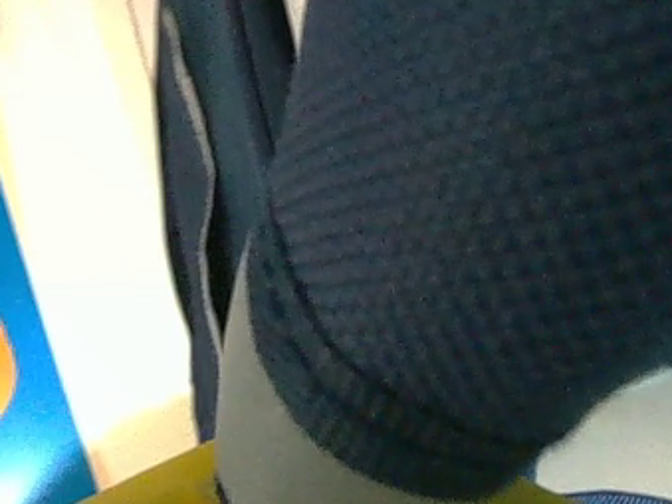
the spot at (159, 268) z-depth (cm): 68.0
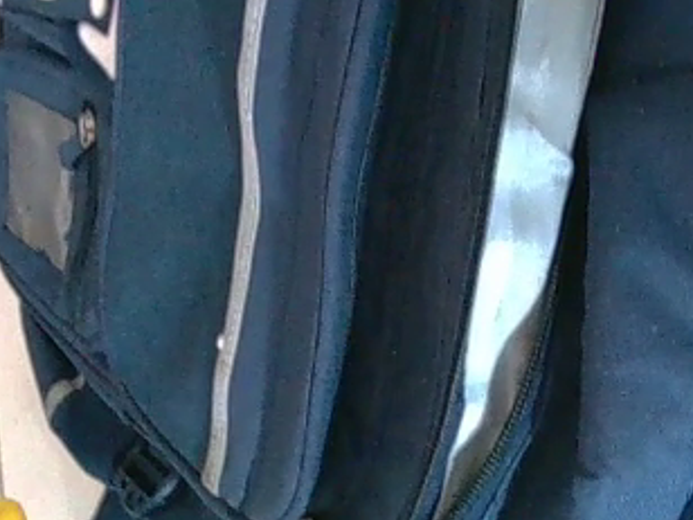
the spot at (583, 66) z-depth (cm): 19.6
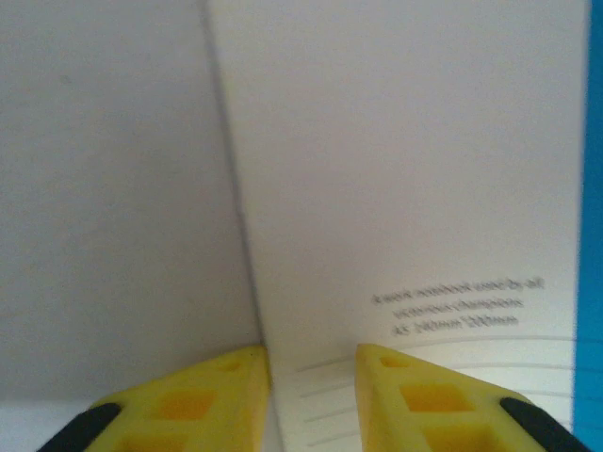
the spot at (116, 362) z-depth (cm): 8.1
